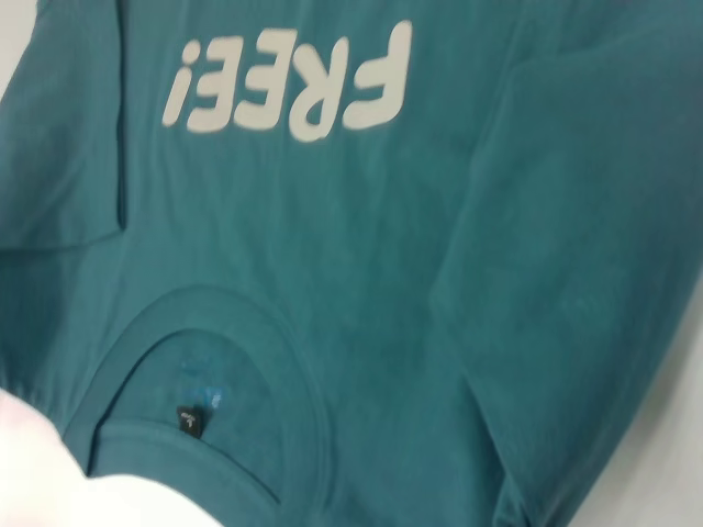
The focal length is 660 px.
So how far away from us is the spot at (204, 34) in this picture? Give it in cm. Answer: About 39.3 cm
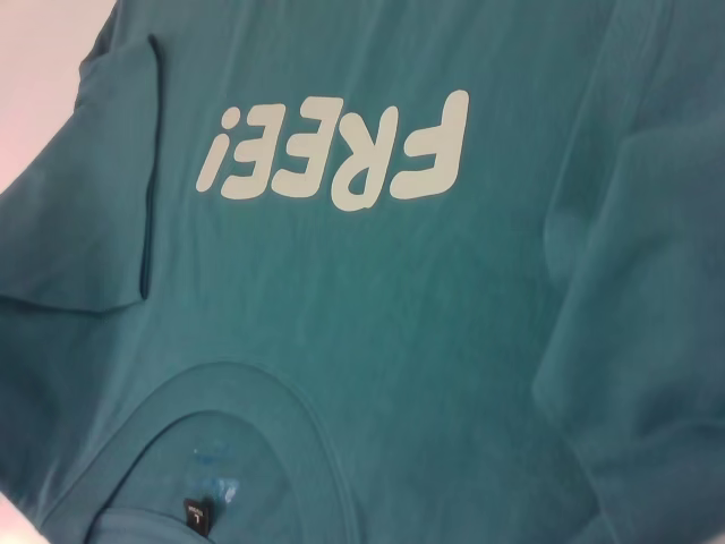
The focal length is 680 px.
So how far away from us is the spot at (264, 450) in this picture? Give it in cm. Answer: About 30.3 cm
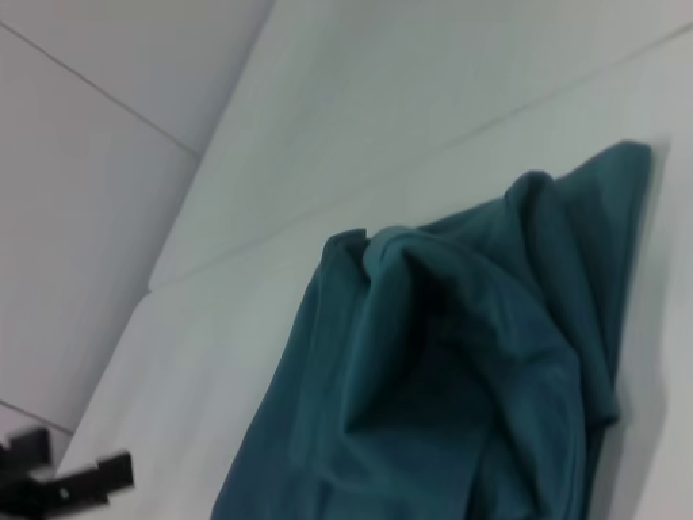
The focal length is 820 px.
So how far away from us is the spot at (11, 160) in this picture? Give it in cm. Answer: About 93.8 cm
